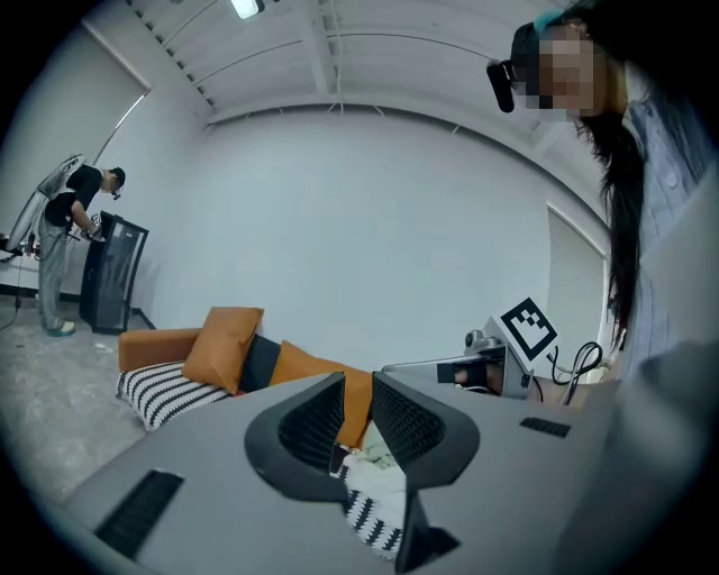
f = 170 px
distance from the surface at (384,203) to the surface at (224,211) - 131 centimeters
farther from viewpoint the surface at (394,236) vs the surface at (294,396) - The surface at (394,236)
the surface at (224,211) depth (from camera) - 113 centimeters
